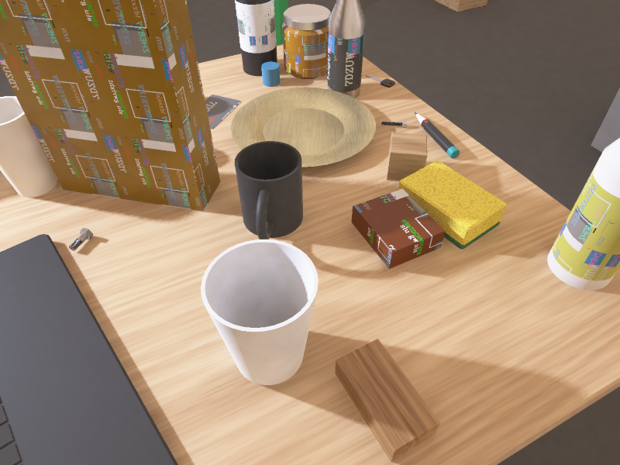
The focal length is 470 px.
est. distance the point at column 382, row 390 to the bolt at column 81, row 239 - 0.357 meters.
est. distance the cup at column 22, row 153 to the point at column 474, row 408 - 0.536 meters.
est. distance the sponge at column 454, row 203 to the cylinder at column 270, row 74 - 0.392 meters.
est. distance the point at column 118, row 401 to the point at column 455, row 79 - 2.131 meters.
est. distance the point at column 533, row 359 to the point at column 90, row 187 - 0.517 meters.
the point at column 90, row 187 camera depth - 0.565 meters.
